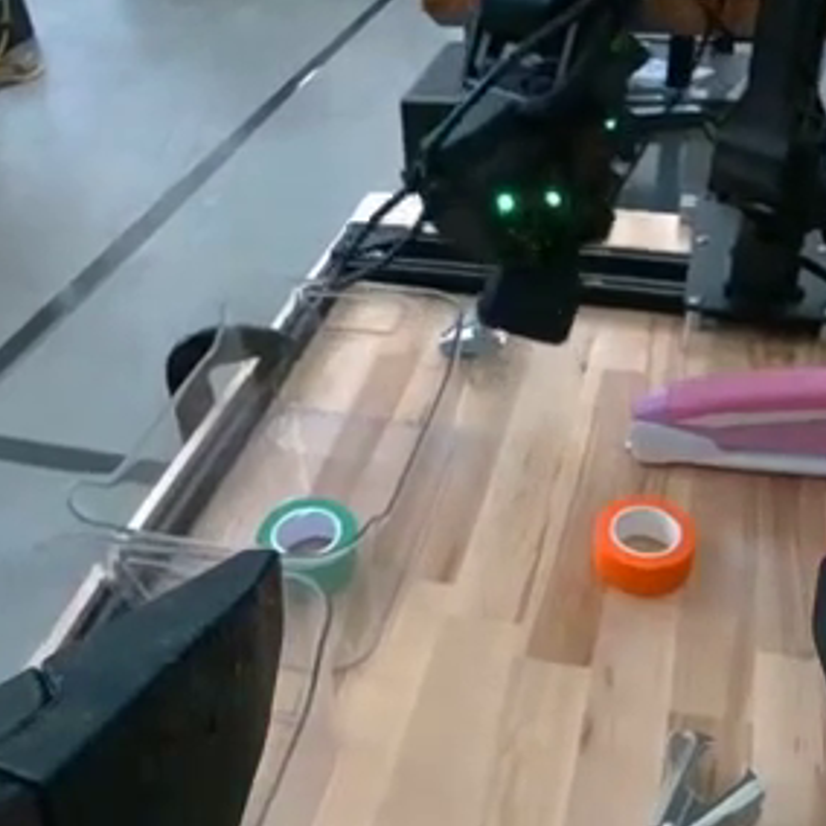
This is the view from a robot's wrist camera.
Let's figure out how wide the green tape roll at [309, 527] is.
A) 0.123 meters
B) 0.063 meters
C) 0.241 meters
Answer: B
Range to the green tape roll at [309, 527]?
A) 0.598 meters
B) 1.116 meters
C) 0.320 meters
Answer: A
